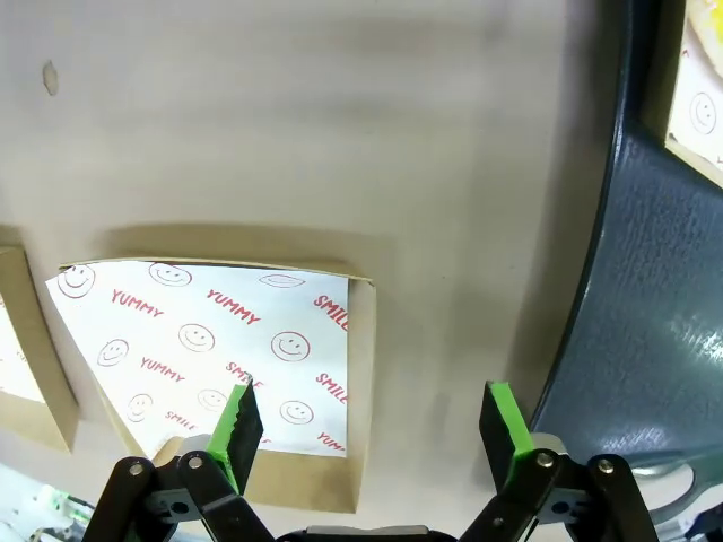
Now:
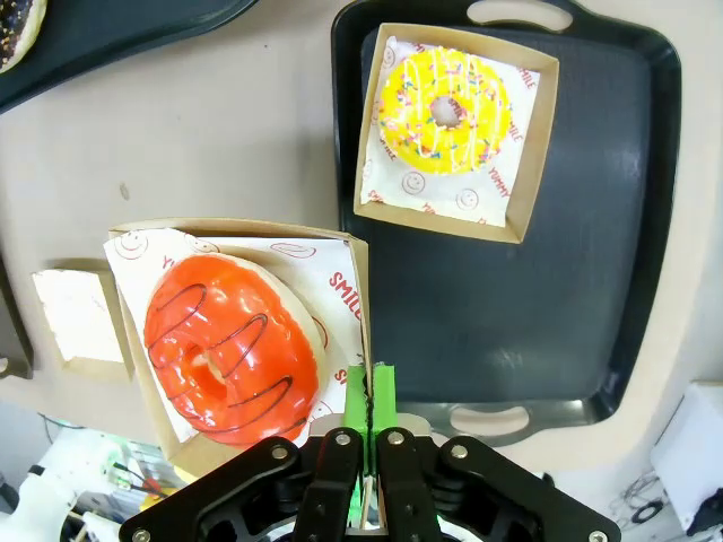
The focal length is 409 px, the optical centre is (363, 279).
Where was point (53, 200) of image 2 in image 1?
out of view
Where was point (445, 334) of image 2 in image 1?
[656, 385]
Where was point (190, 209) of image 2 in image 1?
[192, 107]
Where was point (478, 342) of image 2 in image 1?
[685, 392]
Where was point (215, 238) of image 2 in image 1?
moved
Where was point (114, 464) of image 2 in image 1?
[69, 496]
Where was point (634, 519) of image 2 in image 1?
hidden
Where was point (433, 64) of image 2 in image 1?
out of view
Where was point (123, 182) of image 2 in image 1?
[49, 60]
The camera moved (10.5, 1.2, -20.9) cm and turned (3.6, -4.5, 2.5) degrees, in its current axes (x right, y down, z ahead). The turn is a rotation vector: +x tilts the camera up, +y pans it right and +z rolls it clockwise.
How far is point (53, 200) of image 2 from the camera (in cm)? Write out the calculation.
Match in image 1: out of view, so can't triangulate
Estimated depth ≈ 36.5 cm
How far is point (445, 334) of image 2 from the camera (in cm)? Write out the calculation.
Match in image 1: (656, 385)
Lens distortion: too large to triangulate
Estimated depth ≈ 37.5 cm
